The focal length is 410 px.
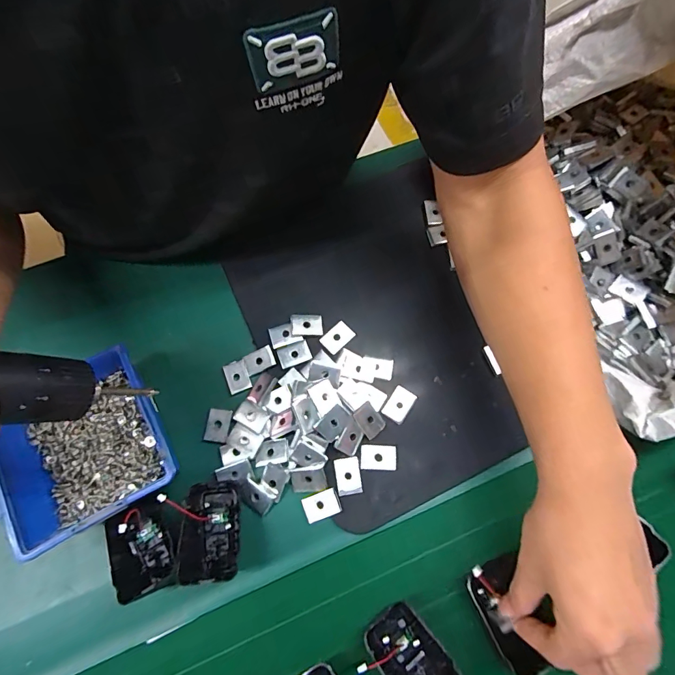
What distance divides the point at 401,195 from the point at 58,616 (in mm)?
457

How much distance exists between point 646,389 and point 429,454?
17.7cm

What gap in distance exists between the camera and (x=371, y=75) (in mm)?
228

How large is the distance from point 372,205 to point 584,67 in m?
0.197

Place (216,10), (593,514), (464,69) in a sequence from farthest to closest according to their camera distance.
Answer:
(593,514), (464,69), (216,10)

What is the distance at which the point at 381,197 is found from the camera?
403 millimetres

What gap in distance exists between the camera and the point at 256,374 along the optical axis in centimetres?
36.6

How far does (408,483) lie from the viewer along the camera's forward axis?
1.105ft

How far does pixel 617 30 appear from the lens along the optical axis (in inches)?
11.84

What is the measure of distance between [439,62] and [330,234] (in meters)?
0.195

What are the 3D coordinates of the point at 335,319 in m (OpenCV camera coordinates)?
(-0.002, -0.017, 0.379)

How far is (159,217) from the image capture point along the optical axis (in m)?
0.316

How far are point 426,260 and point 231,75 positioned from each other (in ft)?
0.831

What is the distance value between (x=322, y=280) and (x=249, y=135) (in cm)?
16.4

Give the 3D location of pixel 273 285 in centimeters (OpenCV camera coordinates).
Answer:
(-6.0, -4.9, 38.9)

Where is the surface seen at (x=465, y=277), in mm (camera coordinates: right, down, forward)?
(95, -45, 305)

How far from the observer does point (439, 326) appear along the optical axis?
0.388 m

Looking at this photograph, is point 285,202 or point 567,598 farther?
point 285,202

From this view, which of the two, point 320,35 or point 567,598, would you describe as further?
point 567,598

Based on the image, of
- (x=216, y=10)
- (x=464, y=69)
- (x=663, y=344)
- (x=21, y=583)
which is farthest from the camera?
(x=663, y=344)

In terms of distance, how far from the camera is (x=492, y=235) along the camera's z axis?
276mm

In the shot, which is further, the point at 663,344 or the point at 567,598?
the point at 663,344

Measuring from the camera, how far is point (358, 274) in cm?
39.1
